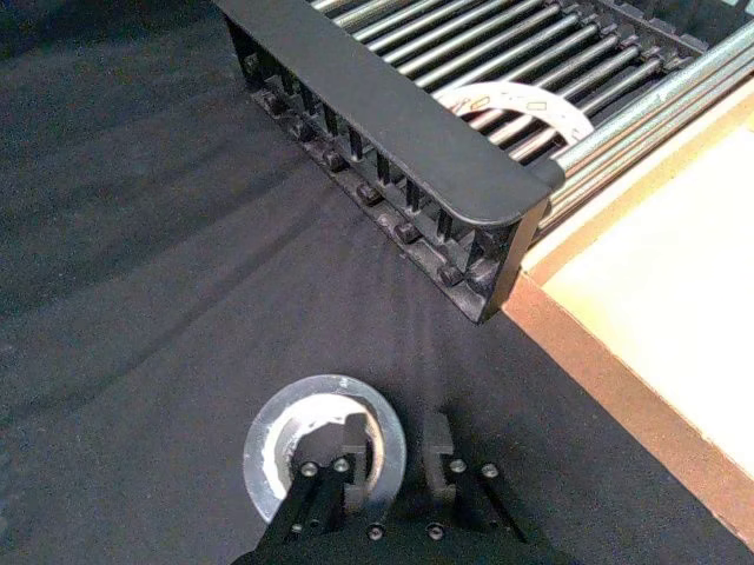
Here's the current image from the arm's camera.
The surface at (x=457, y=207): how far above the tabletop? Approximately 86 millimeters
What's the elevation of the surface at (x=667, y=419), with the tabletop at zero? Approximately 28 millimeters
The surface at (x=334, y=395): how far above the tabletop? Approximately 18 millimeters
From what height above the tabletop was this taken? Approximately 198 millimeters
